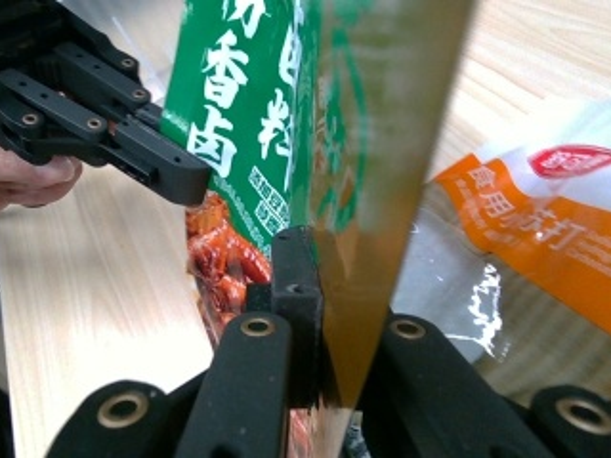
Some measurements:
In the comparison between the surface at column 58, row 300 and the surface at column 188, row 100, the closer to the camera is the surface at column 188, row 100.
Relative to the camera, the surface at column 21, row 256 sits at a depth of 0.301 m.
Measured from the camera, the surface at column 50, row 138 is 0.159 m away.
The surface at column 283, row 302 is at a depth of 0.077 m.
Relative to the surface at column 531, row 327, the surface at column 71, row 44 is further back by 0.032 m.
